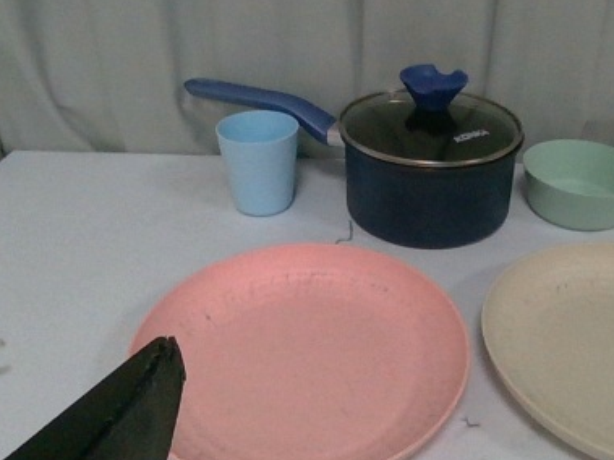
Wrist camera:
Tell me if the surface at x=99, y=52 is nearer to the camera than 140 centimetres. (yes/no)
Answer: Yes
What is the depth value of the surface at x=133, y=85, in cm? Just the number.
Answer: 68.2
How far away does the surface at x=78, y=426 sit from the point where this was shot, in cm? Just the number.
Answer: 8.1
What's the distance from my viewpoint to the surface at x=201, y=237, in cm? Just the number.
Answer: 60.6
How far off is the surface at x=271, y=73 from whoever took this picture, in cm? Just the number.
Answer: 65.5
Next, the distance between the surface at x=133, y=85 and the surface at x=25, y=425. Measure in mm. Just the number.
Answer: 370
